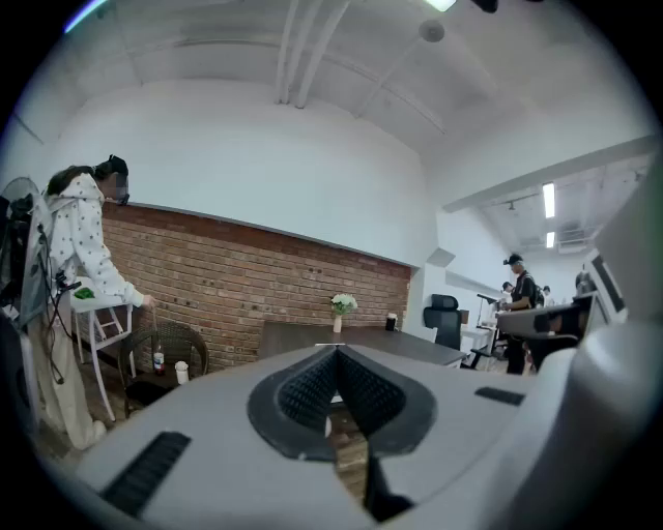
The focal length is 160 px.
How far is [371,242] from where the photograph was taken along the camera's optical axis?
132.7 cm

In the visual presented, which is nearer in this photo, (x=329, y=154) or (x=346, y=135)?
(x=329, y=154)

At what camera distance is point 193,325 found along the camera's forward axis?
0.870 meters

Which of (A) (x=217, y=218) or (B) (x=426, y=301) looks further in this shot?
(B) (x=426, y=301)

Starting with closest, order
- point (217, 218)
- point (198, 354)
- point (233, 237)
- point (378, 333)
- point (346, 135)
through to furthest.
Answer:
point (198, 354) < point (217, 218) < point (233, 237) < point (378, 333) < point (346, 135)

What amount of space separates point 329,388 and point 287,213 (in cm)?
113.0

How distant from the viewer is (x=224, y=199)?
904mm

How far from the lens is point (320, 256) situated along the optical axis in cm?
129.3

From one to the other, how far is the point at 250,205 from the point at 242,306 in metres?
0.729

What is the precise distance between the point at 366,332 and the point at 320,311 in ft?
1.345

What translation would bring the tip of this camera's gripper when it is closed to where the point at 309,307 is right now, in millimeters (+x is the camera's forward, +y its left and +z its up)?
(1111, 205, -287)

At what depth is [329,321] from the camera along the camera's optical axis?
127.8 cm

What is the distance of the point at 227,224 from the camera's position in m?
1.026

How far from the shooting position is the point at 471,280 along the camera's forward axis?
2044 mm

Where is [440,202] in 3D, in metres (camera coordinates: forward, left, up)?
(1.509, -1.219, 0.724)

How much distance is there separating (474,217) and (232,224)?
379.0cm

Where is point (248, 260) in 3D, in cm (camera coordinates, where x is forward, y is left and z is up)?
(107.3, 63.5, 4.0)

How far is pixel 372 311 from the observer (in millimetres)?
1448

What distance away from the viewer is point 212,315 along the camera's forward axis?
3.081 feet

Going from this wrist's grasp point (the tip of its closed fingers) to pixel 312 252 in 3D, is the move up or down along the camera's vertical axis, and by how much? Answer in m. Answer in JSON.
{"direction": "up", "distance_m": 0.165}

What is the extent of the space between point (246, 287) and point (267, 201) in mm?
643

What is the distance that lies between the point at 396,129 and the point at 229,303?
2.607 meters

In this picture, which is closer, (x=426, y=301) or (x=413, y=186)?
(x=426, y=301)

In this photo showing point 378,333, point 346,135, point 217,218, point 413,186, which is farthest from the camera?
point 413,186

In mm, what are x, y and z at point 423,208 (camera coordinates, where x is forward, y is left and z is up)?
(1662, -1068, 685)

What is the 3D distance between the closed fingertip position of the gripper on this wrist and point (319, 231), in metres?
1.097

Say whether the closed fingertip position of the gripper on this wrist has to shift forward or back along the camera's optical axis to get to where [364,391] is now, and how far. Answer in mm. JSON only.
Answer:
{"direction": "back", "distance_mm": 37}
